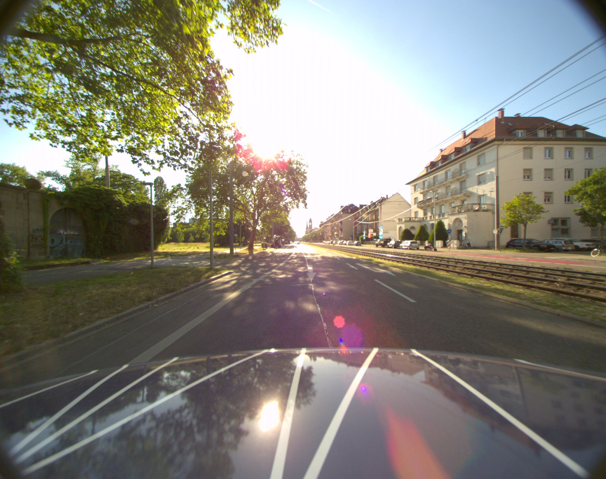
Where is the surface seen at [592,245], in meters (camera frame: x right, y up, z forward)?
(34.69, -0.47, 25.58)

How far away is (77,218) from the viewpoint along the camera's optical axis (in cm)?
1665

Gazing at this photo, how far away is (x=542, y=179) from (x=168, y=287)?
1923 inches

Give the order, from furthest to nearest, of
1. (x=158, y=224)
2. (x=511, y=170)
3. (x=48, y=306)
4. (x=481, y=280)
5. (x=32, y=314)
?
(x=511, y=170), (x=158, y=224), (x=481, y=280), (x=48, y=306), (x=32, y=314)

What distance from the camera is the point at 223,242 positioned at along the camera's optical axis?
61031 mm

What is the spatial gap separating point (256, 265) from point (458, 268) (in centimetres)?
1277

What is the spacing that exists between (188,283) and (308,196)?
28776 millimetres

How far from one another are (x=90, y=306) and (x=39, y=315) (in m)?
0.79

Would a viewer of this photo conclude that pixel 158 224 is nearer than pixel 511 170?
Yes

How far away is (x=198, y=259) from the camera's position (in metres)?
18.9

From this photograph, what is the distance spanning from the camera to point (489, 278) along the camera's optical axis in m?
8.76

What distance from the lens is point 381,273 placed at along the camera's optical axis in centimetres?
1005

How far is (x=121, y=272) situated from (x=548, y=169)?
52.6m

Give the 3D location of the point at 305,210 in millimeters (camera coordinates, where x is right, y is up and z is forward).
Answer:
(218, 5257, 35872)

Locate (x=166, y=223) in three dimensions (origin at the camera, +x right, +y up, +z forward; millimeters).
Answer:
(-16457, 2181, 25383)

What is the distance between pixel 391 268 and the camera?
36.0 feet

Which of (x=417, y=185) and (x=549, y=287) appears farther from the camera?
(x=417, y=185)

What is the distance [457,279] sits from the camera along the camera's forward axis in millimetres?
7936

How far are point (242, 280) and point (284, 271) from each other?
117 inches

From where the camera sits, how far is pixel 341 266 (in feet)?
43.7

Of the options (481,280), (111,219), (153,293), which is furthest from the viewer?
(111,219)

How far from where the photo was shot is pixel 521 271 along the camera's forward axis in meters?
10.4

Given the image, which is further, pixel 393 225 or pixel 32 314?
pixel 393 225
